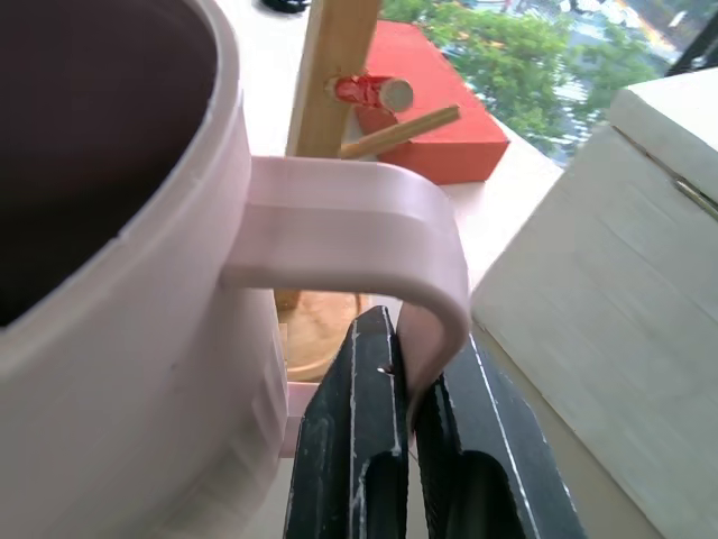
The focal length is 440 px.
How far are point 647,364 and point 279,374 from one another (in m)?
0.23

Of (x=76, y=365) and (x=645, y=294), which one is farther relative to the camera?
(x=645, y=294)

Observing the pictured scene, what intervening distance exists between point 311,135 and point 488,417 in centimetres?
16.8

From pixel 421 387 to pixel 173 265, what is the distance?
4.0cm

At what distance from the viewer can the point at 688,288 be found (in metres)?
0.21

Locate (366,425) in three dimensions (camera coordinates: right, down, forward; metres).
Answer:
(0.002, 0.021, 0.060)

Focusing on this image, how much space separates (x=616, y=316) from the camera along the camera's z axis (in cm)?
24.5

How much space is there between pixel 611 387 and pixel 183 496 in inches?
10.27

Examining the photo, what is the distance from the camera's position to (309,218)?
0.06m

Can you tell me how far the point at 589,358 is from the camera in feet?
0.87

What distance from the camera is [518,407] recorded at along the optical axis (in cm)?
6.4

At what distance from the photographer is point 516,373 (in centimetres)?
30.5

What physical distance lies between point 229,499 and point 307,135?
0.511ft

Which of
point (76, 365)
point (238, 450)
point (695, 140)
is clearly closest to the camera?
point (76, 365)

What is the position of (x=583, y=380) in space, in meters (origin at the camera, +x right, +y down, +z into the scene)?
(0.144, 0.069, 0.273)

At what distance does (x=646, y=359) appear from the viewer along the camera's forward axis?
0.782 feet

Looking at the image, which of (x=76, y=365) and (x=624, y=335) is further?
(x=624, y=335)

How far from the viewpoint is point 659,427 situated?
0.24 metres

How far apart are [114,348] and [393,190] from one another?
1.61 inches

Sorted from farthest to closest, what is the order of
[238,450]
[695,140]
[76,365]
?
[695,140], [238,450], [76,365]

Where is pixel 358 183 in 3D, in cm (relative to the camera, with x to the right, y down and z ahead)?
(0.1, -1.2, 6.4)

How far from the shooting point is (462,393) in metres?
0.06

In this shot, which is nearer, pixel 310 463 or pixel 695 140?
pixel 310 463
